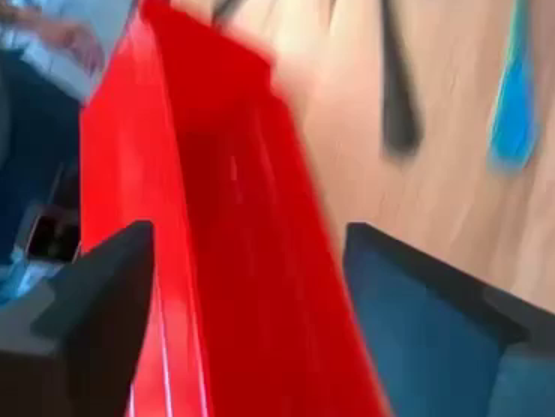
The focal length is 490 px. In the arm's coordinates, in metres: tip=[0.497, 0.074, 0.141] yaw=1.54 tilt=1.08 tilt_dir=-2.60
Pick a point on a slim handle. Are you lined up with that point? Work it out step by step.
Slim handle: pixel (401, 126)
Where the gripper would land if lowered vertically: (477, 317)
Offset right in the picture ~ -0.013 m
Offset up in the picture ~ 0.094 m
Picture right, in the arm's axes = (cos(yaw), sin(yaw)) = (cos(1.54), sin(1.54)) = (0.031, 1.000)
Picture up, in the arm's axes = (-sin(yaw), cos(yaw)) = (-1.000, 0.031)
Move = offset right * picture right + offset up * picture up = -0.013 * (0.031, 1.000) + 0.094 * (-1.000, 0.031) = (-0.094, -0.010) m
Goal = tip + move = (0.497, 0.074) + (-0.094, -0.010) = (0.403, 0.064) m
Length of the move = sqrt((-0.094)**2 + (-0.010)**2) = 0.095 m
Lined up (within 0.02 m)? 0.095 >= 0.02, so no
